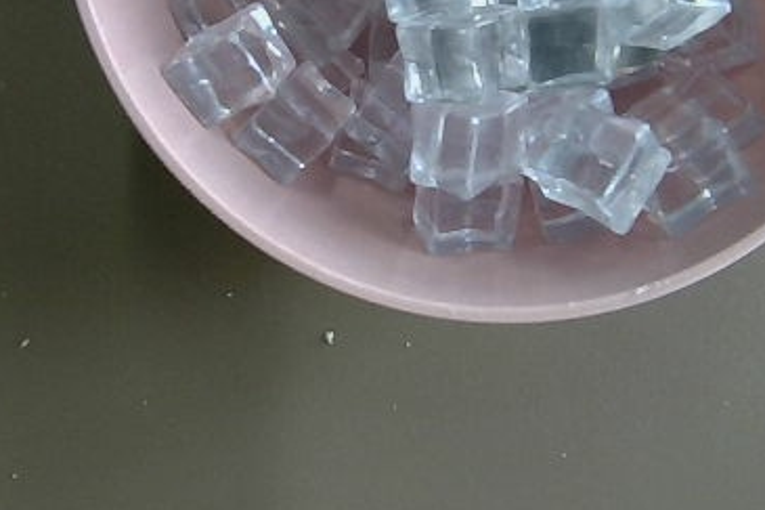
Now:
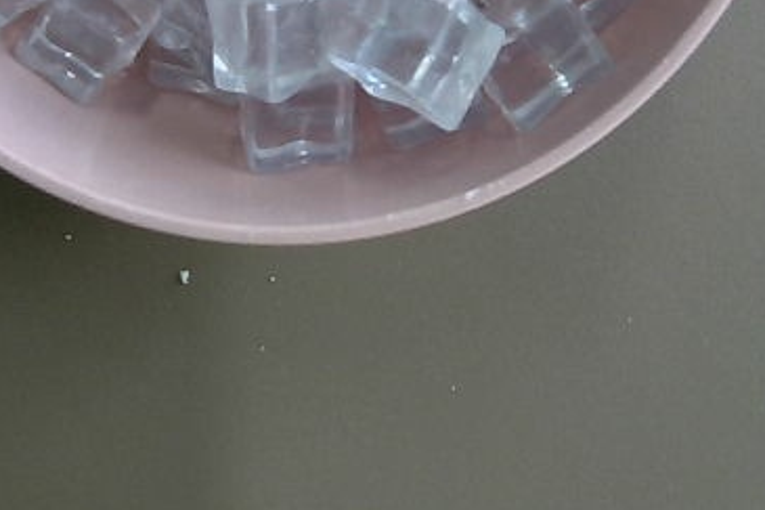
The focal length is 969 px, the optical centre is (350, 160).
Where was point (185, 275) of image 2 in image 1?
[330, 336]
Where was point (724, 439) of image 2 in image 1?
out of view
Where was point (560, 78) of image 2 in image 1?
[706, 193]
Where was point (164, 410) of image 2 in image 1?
[302, 456]
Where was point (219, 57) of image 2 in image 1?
[416, 156]
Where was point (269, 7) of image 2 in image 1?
[473, 120]
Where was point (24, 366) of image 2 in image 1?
[180, 408]
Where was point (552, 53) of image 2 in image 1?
[699, 171]
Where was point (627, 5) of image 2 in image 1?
[763, 133]
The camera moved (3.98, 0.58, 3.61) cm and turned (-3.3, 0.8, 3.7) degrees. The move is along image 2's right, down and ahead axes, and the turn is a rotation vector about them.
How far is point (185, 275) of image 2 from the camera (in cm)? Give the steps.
Same point in image 1: (330, 336)
Lens distortion: small
With the camera's turn undone = (330, 336) rotated by (3.3, -0.8, -3.7) degrees = (326, 280)
Disparity in x = 326 − 185 = 141 px
Pixels from centre = 326 − 350 = -24 px
Depth = (focal length × move right − pixels from centre × move ahead) ÷ disparity = (969 × 3.98 − (-24) × 3.61) ÷ 141 = (3856.62 − (-86.64)) ÷ 141 = 3943.26 ÷ 141 = 28.0 cm
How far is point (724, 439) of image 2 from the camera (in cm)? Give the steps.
Same point in image 1: out of view, so can't triangulate
Depth by eye ≈ 28.4 cm
